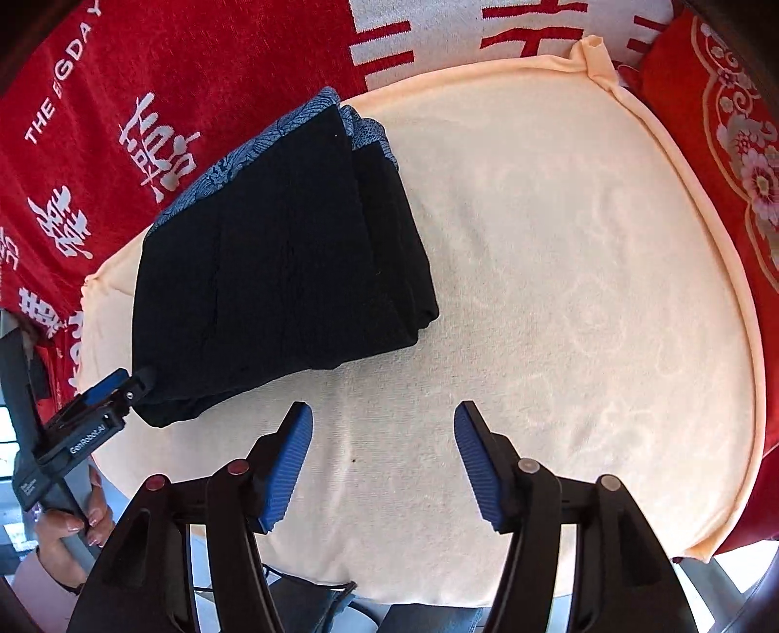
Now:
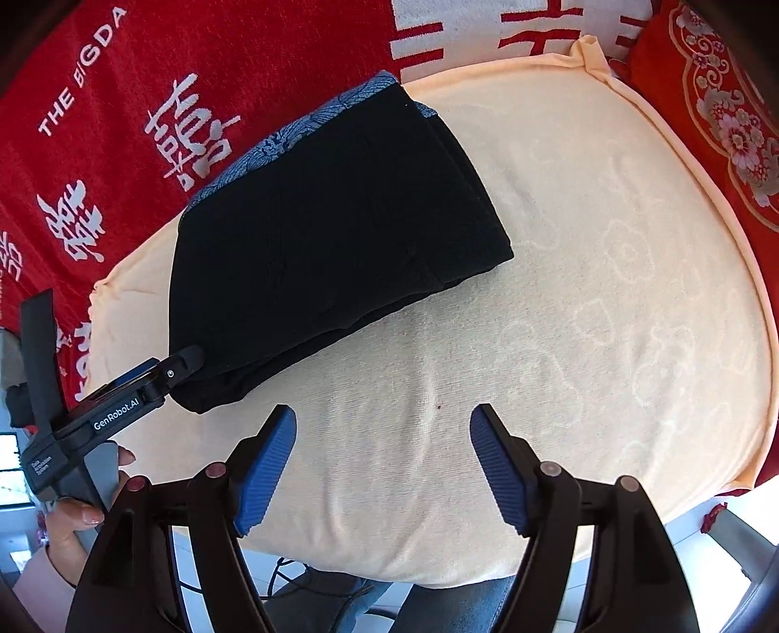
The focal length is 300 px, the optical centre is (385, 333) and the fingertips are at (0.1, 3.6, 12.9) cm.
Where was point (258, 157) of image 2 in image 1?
[205, 185]
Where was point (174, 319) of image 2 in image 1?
[135, 337]
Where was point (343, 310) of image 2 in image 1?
[263, 364]
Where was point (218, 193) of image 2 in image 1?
[171, 220]
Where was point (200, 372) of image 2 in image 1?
[154, 395]
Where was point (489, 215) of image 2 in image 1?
[387, 290]
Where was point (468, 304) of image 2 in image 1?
[391, 364]
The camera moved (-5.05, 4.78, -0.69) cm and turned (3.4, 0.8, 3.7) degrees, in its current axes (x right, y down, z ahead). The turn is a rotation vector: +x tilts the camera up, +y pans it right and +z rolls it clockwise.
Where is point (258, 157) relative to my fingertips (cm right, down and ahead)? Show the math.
Match in image 1: (205, 185)
Lens distortion: too large to triangulate
Estimated depth ≈ 20.3 cm
Right of the camera ≈ -10.7 cm
Down from the camera ≈ -14.8 cm
From the fingertips = (right, down, depth) − fingertips = (-10.7, -14.8, 20.3) − (0.1, 3.6, 12.9) = (-10.8, -18.4, 7.4) cm
Between the fingers? no
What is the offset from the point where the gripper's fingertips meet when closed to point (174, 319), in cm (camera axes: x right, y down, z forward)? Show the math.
Match in image 1: (135, 337)
Lens distortion: too large to triangulate
Estimated depth ≈ 20.4 cm
Right of the camera ≈ -17.5 cm
Down from the camera ≈ -1.1 cm
From the fingertips = (right, down, depth) − fingertips = (-17.5, -1.1, 20.4) − (0.1, 3.6, 12.9) = (-17.6, -4.7, 7.5) cm
Between the fingers? no
